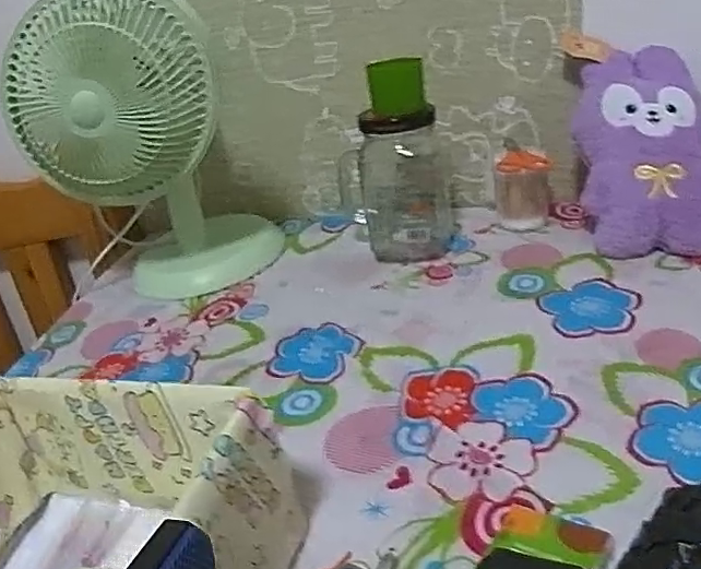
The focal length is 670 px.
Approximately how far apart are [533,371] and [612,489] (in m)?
0.126

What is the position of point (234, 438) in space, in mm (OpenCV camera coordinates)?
(-53, 68, 295)

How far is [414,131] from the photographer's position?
59.4 centimetres

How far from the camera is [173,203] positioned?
0.696 meters

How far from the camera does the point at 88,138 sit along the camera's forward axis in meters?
0.555

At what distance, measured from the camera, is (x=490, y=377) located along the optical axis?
0.458m

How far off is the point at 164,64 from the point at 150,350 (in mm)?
247

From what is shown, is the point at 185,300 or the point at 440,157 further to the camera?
the point at 185,300

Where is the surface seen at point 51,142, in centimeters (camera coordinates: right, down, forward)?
(-27.7, -13.2, 56.8)

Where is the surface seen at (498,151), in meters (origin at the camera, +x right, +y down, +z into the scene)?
(0.160, -0.149, 0.725)

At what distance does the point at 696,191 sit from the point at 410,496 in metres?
0.391

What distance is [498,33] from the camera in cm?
66.5

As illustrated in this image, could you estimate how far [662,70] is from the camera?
59.8 cm

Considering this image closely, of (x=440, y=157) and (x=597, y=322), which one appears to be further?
(x=440, y=157)

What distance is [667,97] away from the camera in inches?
22.73

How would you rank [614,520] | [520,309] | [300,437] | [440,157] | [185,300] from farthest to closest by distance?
[185,300] > [440,157] > [520,309] > [300,437] > [614,520]

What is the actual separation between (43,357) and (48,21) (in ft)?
1.026

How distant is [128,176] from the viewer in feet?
1.924

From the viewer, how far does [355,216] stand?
0.778m

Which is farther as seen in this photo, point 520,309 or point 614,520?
point 520,309

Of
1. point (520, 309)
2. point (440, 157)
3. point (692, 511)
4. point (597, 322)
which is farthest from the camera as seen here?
point (440, 157)

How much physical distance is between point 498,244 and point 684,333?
8.99 inches

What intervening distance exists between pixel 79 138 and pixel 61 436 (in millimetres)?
290
